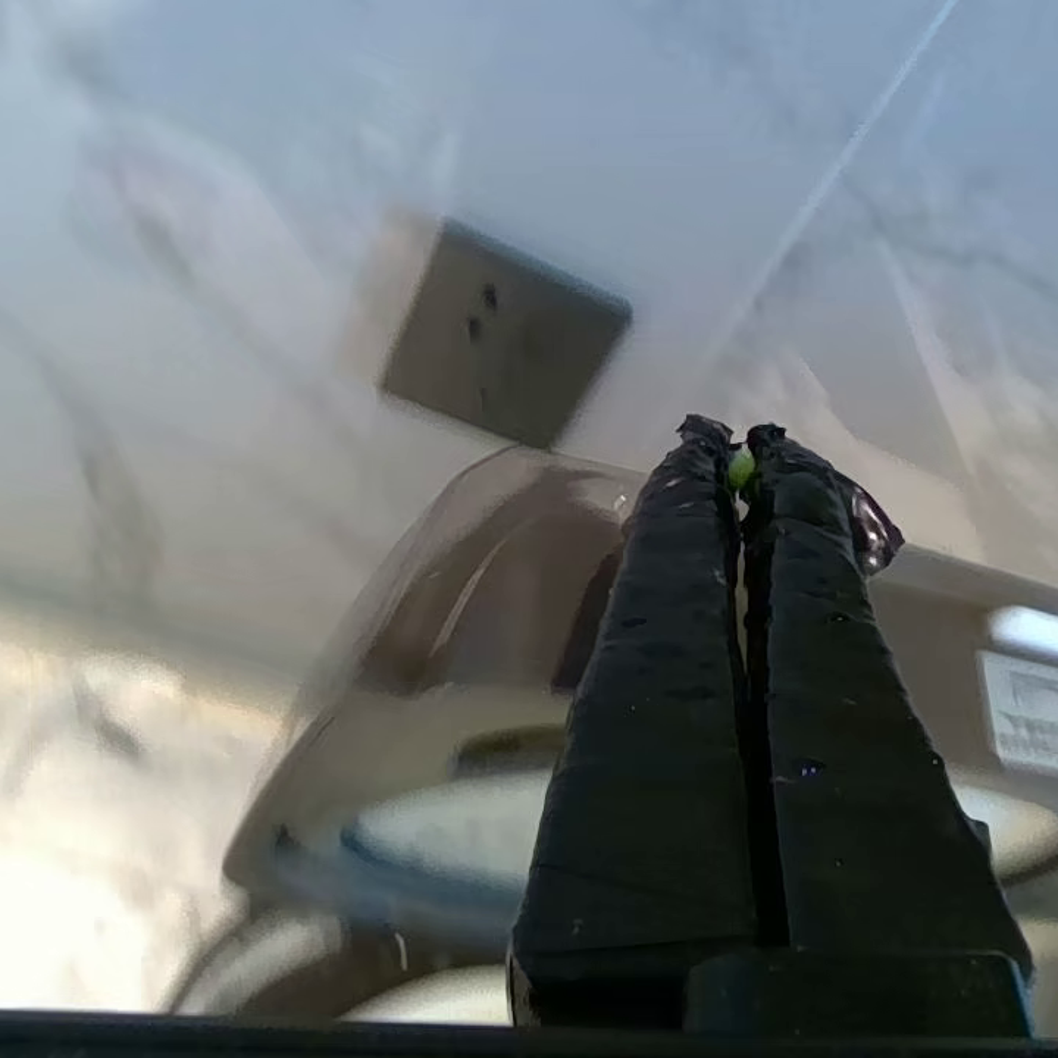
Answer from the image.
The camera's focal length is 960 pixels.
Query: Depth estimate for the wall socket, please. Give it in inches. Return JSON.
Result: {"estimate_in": 17.0}
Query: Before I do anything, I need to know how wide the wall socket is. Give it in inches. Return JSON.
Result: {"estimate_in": 3.5}
